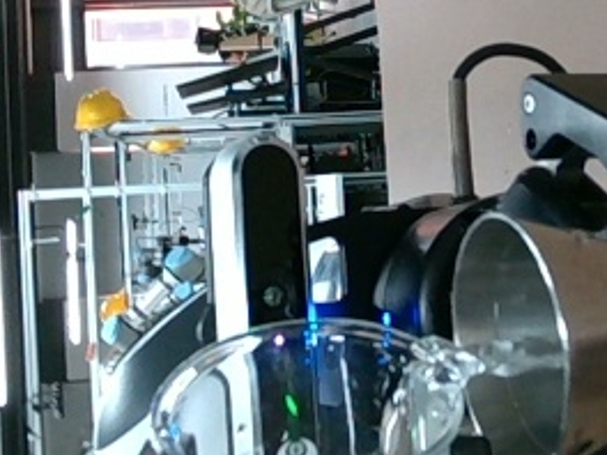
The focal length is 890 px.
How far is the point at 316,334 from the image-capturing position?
0.168m

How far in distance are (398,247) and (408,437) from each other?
0.159m

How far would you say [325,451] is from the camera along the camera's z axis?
170mm

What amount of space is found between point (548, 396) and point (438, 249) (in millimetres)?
121

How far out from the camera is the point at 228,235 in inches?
11.30

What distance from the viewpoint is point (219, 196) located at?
0.961 ft

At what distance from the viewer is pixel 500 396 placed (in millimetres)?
183

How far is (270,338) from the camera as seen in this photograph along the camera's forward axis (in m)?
0.167

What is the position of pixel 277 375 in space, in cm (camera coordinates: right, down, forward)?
(-0.5, 2.7, 16.8)

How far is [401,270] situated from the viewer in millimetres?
304

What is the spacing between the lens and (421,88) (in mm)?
1075

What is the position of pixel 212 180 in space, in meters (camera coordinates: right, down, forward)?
(-0.029, -0.016, 0.298)

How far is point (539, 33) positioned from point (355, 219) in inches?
15.03

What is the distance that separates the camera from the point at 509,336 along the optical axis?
0.592 ft

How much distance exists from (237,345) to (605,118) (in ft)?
0.356

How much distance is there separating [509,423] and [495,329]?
1.9 cm

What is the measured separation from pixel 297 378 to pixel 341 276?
15.4 cm

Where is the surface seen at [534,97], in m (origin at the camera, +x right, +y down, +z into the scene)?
(0.065, -0.036, 0.244)
